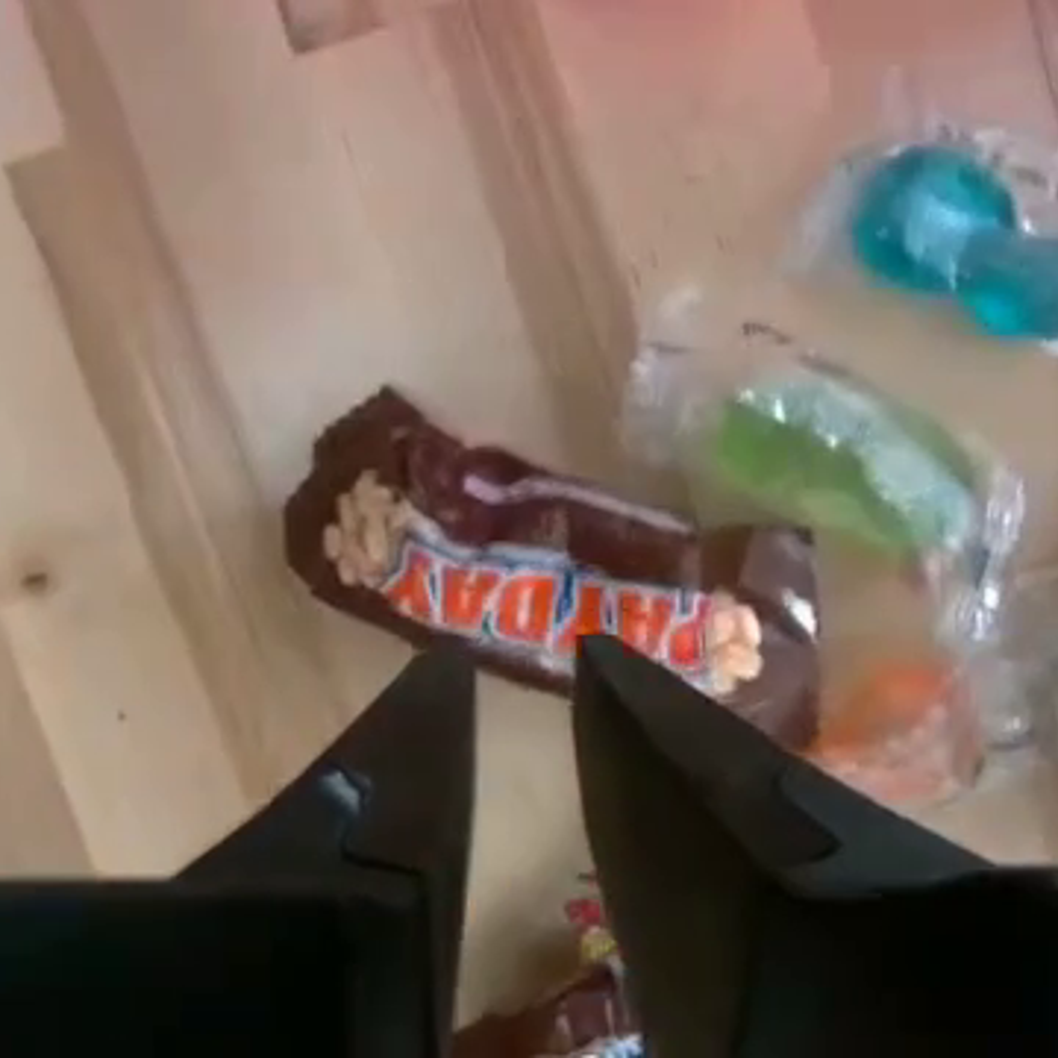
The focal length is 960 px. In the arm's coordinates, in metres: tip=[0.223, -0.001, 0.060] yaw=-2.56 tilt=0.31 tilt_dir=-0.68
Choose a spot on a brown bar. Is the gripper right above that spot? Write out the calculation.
Brown bar: pixel (545, 589)
Going straight down, the gripper lands at: (548, 619)
Offset right in the picture: about 0.000 m
Offset up in the picture: about 0.005 m
Picture right, in the arm's axes = (cos(yaw), sin(yaw)) = (cos(-2.56), sin(-2.56)) = (-0.836, -0.549)
Picture up, in the arm's axes = (-sin(yaw), cos(yaw)) = (0.549, -0.836)
Move = offset right * picture right + offset up * picture up = 0.000 * (-0.836, -0.549) + 0.005 * (0.549, -0.836) = (0.003, -0.004) m
New position = tip + move = (0.223, -0.001) + (0.003, -0.004) = (0.226, -0.005) m
Distance to move = sqrt(0.003^2 + (-0.004)^2) = 0.005 m
Lined up (within 0.02 m)? 0.005 < 0.02, so yes
